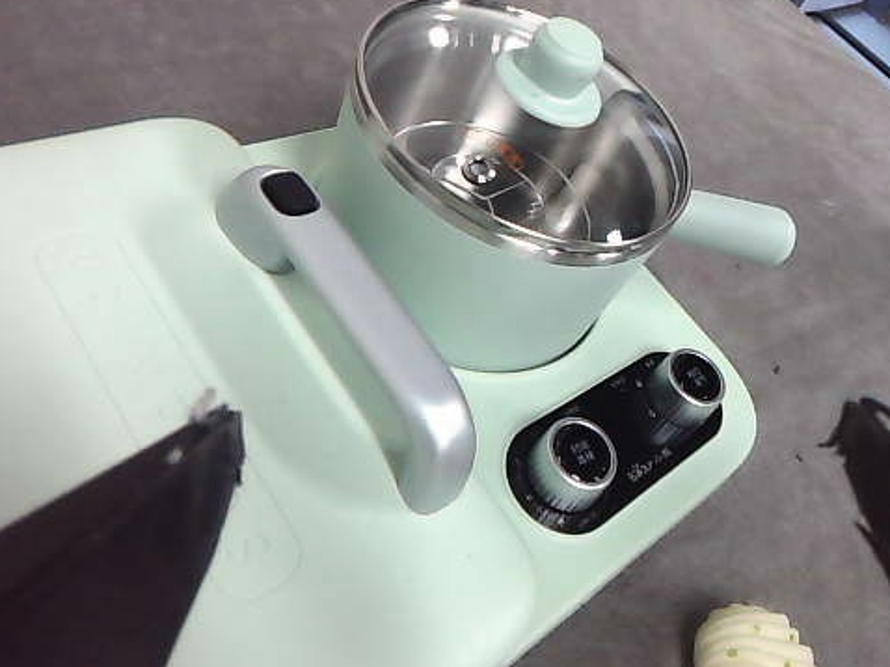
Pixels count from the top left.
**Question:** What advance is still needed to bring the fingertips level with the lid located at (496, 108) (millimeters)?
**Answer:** About 254 mm

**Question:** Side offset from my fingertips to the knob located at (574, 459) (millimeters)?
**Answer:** 11 mm to the right

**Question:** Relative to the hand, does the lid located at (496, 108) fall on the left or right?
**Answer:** Left

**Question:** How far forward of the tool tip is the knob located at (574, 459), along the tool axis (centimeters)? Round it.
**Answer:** About 19 cm

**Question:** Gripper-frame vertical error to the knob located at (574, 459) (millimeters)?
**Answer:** 141 mm down

